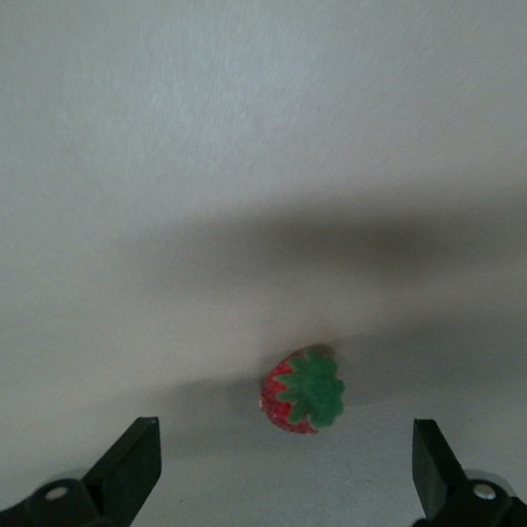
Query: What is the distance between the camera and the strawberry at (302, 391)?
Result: Around 0.170 metres
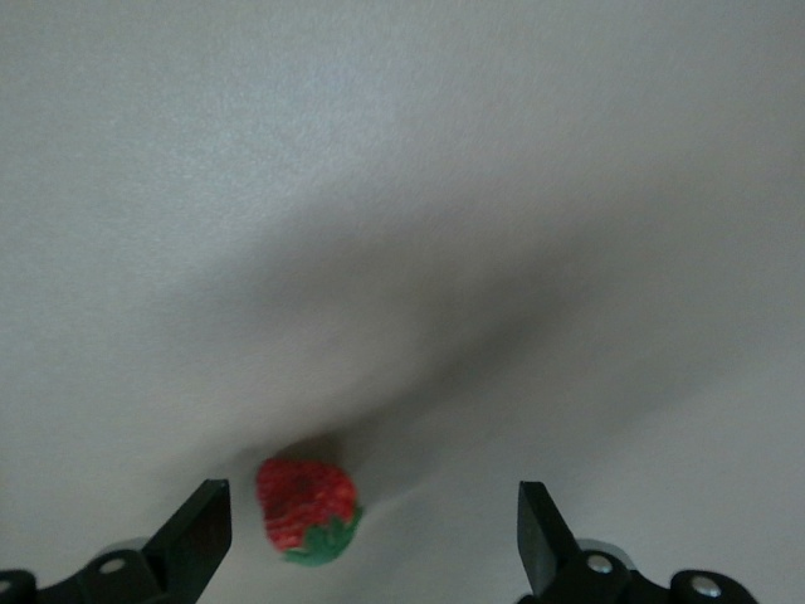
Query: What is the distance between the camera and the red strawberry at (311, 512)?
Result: Around 0.153 metres
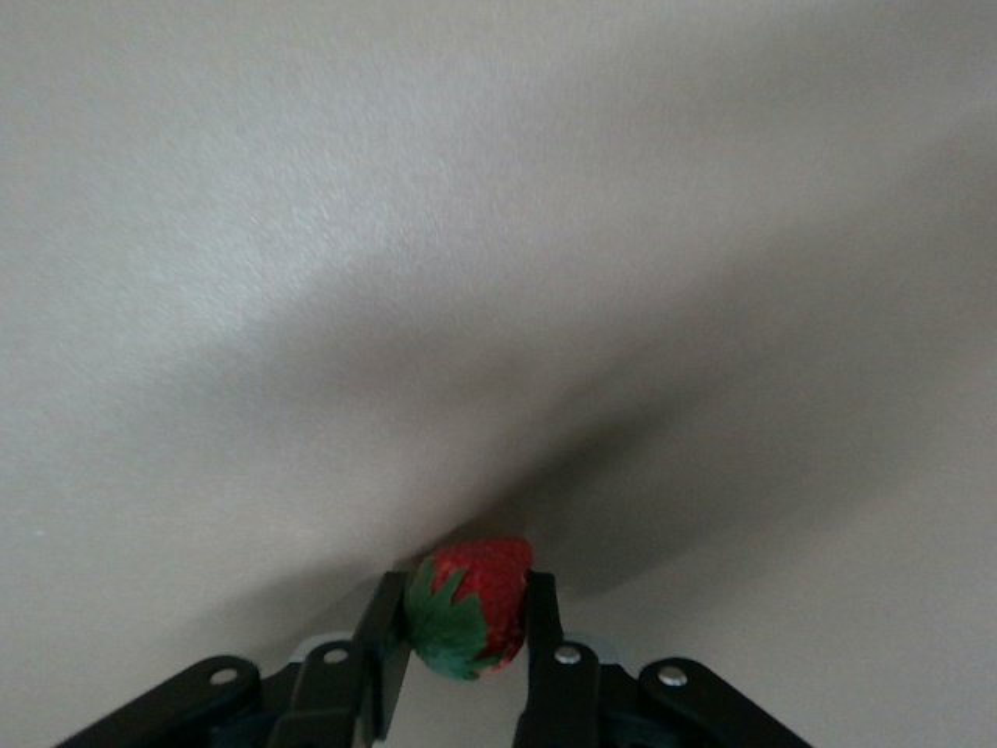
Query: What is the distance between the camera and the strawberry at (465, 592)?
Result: Around 0.138 metres
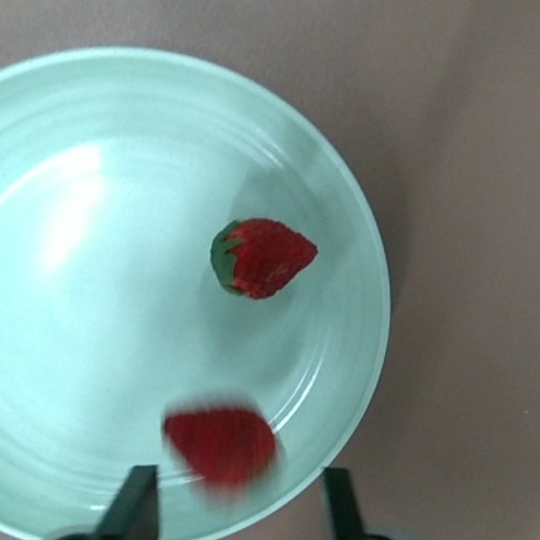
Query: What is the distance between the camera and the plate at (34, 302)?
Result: Around 0.227 metres
